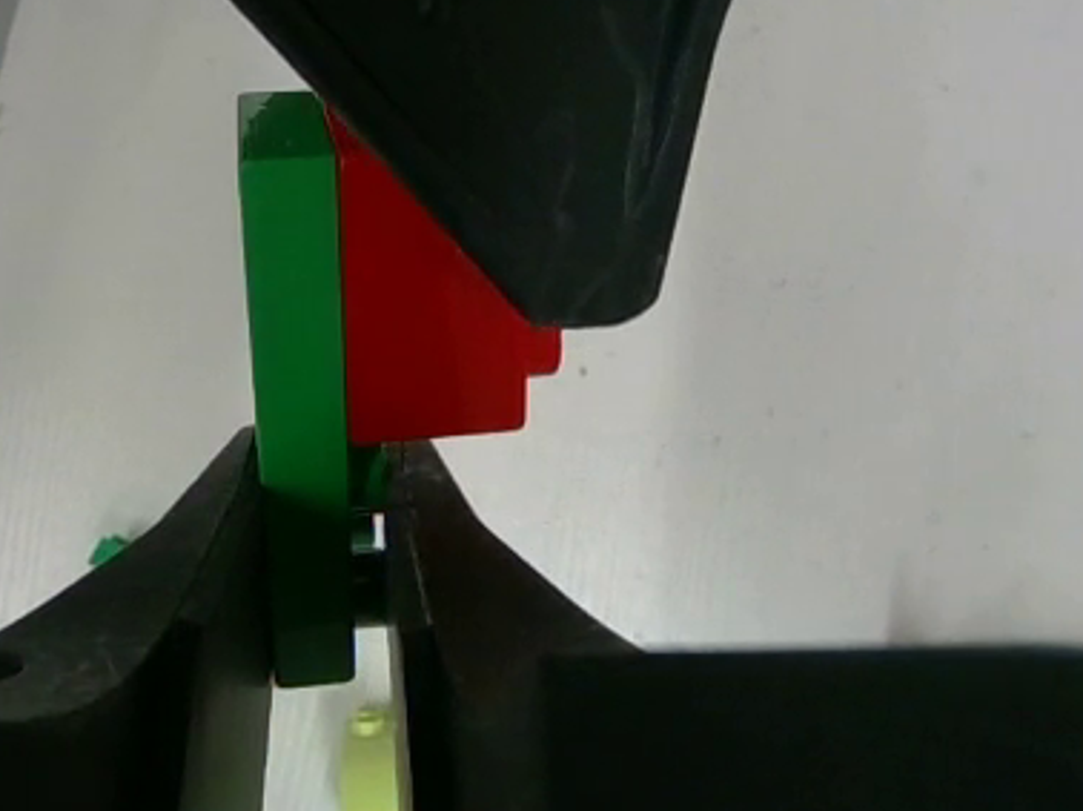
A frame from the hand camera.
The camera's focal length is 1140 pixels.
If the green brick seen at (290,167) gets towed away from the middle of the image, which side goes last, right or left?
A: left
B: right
B
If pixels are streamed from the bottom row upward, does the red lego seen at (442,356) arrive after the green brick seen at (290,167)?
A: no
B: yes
A
